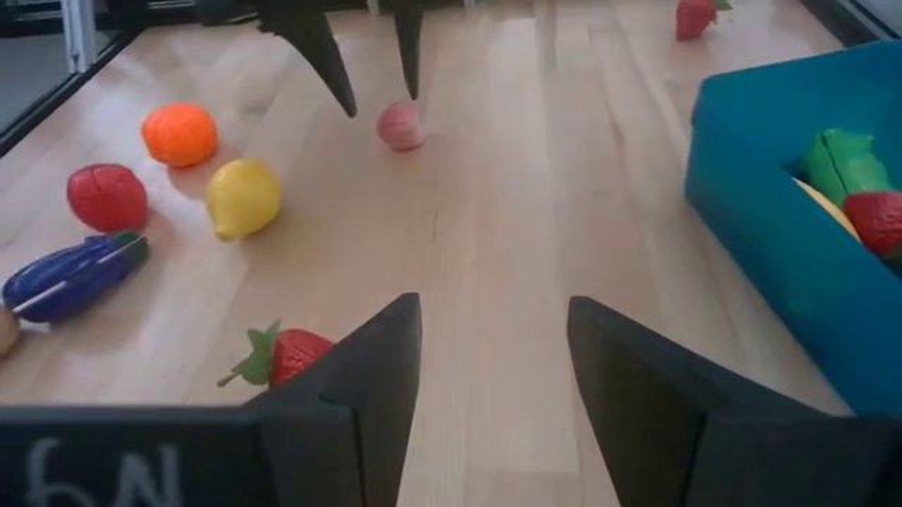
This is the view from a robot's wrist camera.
Jaw opening for the lemon seen at (243, 188)? Roughly is fine. Use a full sentence.
Answer: From the image, the width of the lemon seen at (243, 188) is estimated at 0.04 m.
The red strawberry seen at (871, 209) vs the lemon seen at (243, 188), which is nearer the lens? Use a full sentence.
Answer: Depth-wise, of the red strawberry seen at (871, 209) and the lemon seen at (243, 188), the nearer is the red strawberry.
